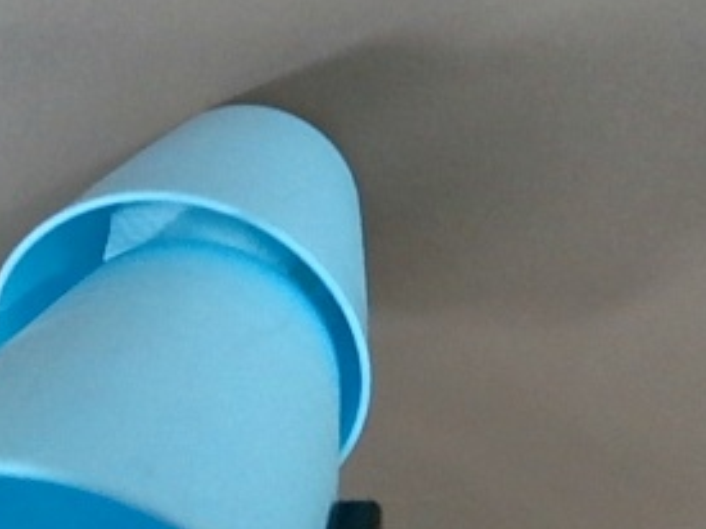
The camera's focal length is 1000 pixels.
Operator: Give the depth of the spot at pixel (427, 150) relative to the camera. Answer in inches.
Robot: About 10.2 in.
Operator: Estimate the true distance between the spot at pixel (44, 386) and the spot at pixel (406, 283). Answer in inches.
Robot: About 6.0 in.
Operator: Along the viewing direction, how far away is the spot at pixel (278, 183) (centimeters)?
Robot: About 20.1 cm.
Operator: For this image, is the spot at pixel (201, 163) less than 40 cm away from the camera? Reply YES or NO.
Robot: YES.
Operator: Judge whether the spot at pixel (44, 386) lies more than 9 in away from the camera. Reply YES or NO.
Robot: NO.
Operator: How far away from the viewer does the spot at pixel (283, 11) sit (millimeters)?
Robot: About 246 mm.
